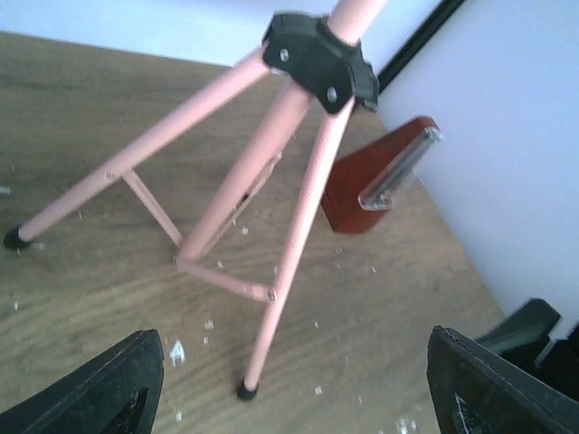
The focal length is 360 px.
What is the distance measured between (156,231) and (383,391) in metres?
0.347

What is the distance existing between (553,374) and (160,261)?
0.361m

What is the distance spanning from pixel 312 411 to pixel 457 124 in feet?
2.158

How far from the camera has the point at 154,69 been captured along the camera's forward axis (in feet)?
1.776

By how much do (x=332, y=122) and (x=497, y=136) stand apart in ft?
2.165

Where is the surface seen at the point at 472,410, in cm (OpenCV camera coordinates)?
(3.9, 4.1, 7.6)

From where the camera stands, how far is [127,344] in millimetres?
80

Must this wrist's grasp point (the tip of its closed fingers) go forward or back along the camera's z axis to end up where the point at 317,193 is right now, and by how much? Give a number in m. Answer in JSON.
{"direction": "forward", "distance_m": 0.123}

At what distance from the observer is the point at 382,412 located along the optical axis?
1.431 feet

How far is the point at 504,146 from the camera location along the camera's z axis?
2.305 ft

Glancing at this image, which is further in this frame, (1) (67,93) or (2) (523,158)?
(2) (523,158)

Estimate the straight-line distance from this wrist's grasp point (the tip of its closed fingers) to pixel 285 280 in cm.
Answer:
16.6

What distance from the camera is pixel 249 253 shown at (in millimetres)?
457

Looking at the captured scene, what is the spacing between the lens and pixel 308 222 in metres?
0.231

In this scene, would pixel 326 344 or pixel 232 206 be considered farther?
pixel 326 344

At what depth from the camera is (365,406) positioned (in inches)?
16.87

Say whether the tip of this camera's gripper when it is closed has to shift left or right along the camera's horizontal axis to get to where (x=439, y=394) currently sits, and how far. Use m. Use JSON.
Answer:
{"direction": "right", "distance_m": 0.036}

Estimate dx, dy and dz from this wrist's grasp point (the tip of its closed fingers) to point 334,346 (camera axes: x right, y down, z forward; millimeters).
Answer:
(52, 127, 355)

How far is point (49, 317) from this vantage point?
31.2 centimetres

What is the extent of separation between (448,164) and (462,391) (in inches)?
31.36

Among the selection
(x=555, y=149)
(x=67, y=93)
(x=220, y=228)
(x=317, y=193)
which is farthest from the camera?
(x=555, y=149)

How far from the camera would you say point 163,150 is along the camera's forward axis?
1.542 feet

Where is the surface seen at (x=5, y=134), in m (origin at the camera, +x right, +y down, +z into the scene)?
(-0.308, -0.092, 0.375)

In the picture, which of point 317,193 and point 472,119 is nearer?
point 317,193

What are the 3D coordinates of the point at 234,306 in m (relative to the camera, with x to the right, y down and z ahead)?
(-0.067, 0.100, 0.408)

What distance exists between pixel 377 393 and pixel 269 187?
1.045 feet

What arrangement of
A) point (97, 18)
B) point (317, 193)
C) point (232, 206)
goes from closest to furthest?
point (317, 193), point (232, 206), point (97, 18)
